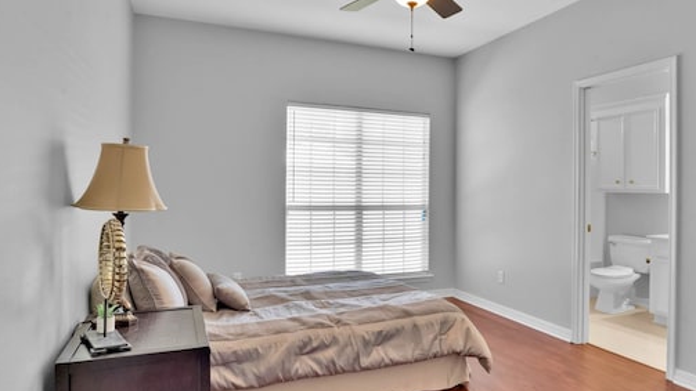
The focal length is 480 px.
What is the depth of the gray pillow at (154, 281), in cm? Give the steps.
Edges: (128, 285), (181, 285)
Real size ≈ 27.2 cm
Size in the image = 181 - 128 = 53 px
Depth = focal length · real size / size in the image = 480 · 27.2 / 53 = 246.3 cm
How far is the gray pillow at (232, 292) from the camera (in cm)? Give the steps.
Edges: (208, 274), (251, 309)
Real size ≈ 34.5 cm
Size in the image = √((251 - 208)² + (309 - 274)²) = 55 px
Depth = focal length · real size / size in the image = 480 · 34.5 / 55 = 301.1 cm
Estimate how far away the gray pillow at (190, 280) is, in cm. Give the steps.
Edges: (181, 256), (211, 311)
Real size ≈ 38.6 cm
Size in the image = √((211 - 181)² + (311 - 256)²) = 63 px
Depth = focal length · real size / size in the image = 480 · 38.6 / 63 = 294.1 cm
